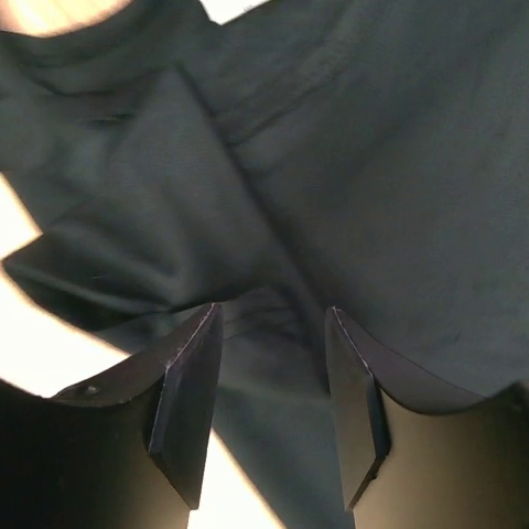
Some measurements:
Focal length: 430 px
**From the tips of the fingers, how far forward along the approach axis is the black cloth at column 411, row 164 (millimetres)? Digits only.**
67

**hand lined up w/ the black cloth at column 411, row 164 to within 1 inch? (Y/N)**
N

